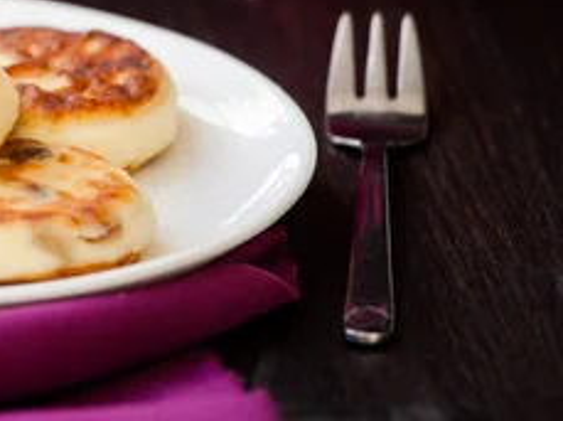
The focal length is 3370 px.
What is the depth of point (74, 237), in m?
0.723
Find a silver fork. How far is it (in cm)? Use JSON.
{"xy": [374, 144], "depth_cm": 83.1}
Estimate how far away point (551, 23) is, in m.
0.940
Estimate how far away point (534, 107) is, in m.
0.880
